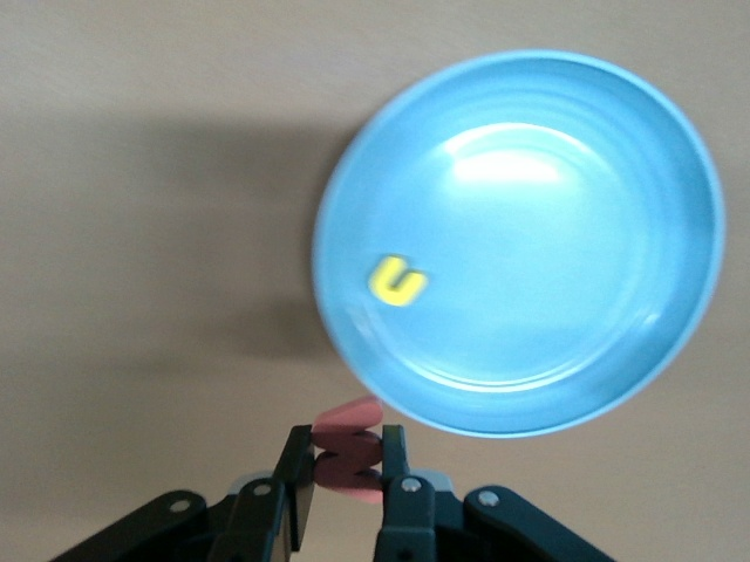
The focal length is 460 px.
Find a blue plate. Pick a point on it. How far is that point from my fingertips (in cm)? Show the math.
Where the fingertips would meet: at (347, 447), depth: about 16.4 cm
Blue plate: at (519, 231), depth: about 23.6 cm
Ahead = object depth - fingertip depth = 23.6 - 16.4 = 7.2 cm
Right of the fingertips: about 8.5 cm
Down from the fingertips: about -8.7 cm
Distance = sqrt(ahead^2 + right^2 + down^2) = sqrt(7.2^2 + 8.5^2 + (-8.7)^2) = 14.1 cm
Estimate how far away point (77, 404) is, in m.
0.28
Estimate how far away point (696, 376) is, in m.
0.27
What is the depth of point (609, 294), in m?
0.24
